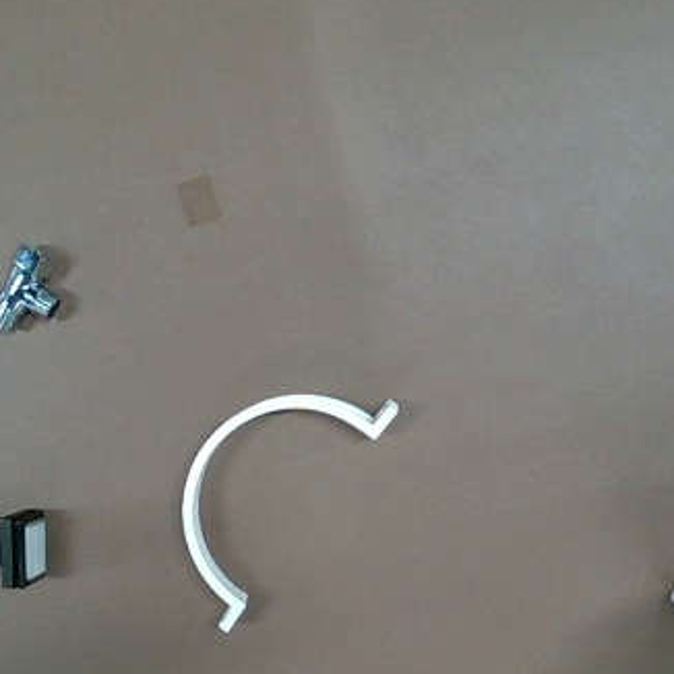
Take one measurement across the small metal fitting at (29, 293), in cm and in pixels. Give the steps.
Actual size: about 3.8 cm
Edge pixels: (5, 283), (58, 306)
Size in the image = sqrt((58 - 5)^2 + (306 - 283)^2) = 58 px
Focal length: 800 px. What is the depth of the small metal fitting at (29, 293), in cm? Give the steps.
Depth = focal length * actual size / size in the image = 800 * 3.8 / 58 = 52.4 cm
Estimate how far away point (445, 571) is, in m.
0.571
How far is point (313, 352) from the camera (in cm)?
55.0
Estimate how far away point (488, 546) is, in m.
0.568
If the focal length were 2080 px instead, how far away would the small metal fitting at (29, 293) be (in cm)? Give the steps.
Depth = focal length * actual size / size in the image = 2080 * 3.8 / 58 = 136.3 cm
